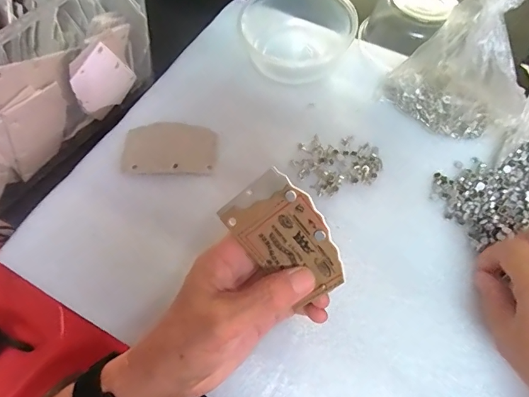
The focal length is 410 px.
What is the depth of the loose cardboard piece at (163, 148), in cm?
38.0
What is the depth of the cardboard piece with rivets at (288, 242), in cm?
26.3
